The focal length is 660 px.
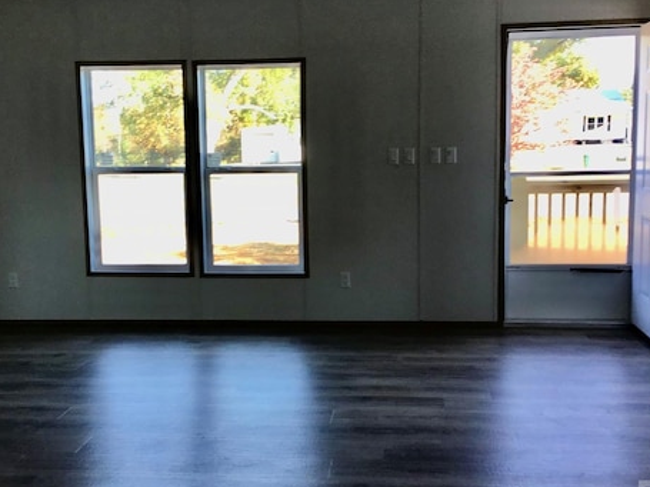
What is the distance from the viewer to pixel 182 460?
303 centimetres

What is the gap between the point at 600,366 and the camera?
163 inches

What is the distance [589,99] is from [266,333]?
294 cm

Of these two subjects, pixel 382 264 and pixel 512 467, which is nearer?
pixel 512 467

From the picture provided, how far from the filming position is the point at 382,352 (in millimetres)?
4521

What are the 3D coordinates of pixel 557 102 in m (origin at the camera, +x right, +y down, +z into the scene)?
(1.72, -1.04, 4.84)

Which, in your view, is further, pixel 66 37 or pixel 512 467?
pixel 66 37

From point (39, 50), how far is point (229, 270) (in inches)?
87.1

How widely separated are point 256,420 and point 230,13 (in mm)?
3003

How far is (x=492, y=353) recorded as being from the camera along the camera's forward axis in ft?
14.6

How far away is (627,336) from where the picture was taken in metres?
4.73

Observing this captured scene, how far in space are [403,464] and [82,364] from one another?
241 cm

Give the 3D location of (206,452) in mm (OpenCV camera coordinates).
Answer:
(-550, 966, 3108)

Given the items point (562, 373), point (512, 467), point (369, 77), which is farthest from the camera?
point (369, 77)

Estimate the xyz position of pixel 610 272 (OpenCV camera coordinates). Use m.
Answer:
(2.12, 0.21, 4.92)

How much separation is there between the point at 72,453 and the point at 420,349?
2.35 m

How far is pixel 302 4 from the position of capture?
4800 mm

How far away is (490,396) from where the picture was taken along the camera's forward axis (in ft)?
12.2

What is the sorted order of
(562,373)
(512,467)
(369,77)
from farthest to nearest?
(369,77) → (562,373) → (512,467)

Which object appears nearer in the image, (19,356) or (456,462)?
(456,462)

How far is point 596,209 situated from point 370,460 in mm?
2958

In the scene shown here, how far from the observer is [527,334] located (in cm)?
483

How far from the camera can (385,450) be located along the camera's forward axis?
3089 mm
